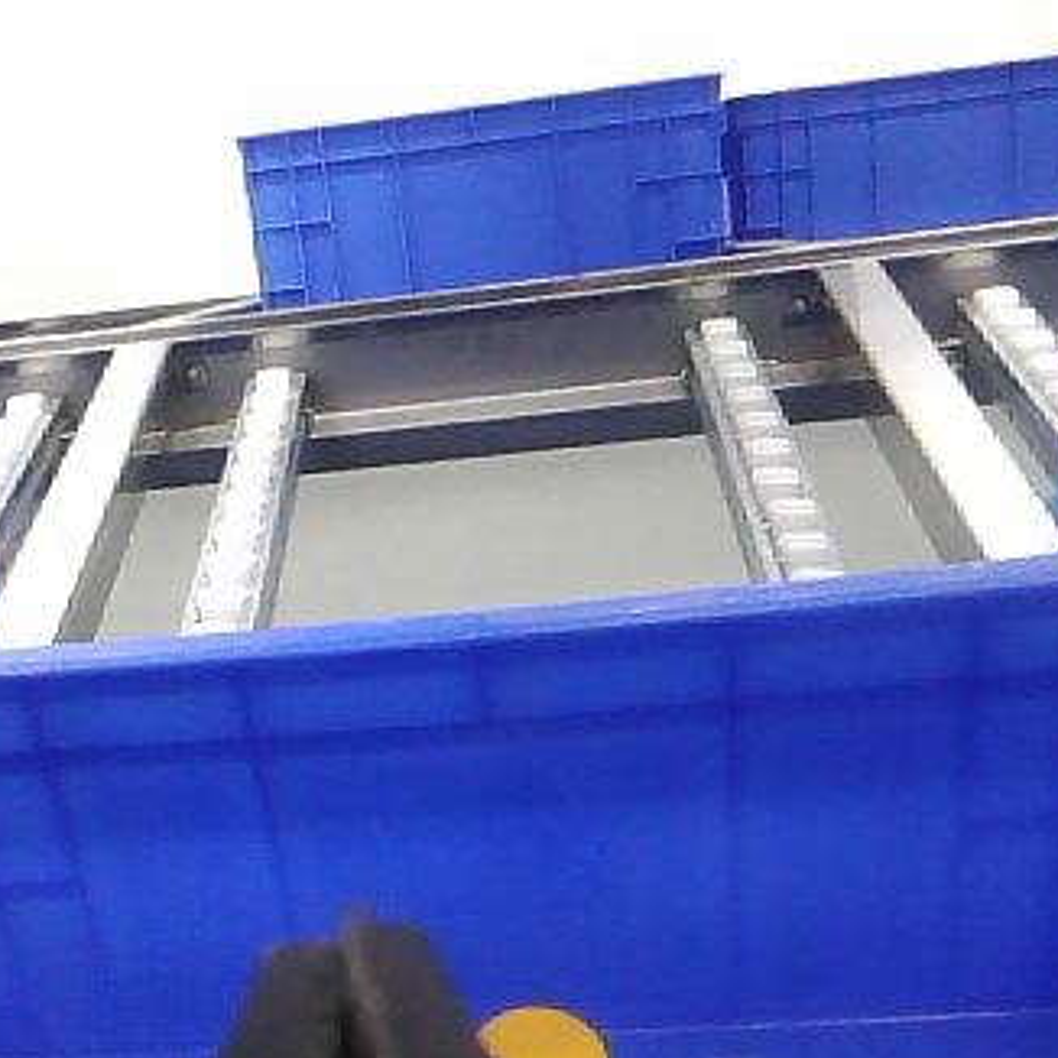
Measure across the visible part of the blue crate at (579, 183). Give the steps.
Real span ~ 39.0 cm
Edges: (255, 226), (718, 164)
Span in pixels = sqrt((718 - 255)**2 + (226 - 164)**2) = 467 px
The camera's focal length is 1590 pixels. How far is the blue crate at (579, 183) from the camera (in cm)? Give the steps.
Depth = focal length * real span / span in pixels = 1590 * 39.0 / 467 = 132.8 cm
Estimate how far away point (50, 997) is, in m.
0.52
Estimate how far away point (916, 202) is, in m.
1.57
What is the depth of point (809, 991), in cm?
49.4
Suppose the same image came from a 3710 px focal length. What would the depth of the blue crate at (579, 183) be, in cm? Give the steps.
Depth = focal length * real span / span in pixels = 3710 * 39.0 / 467 = 309.8 cm
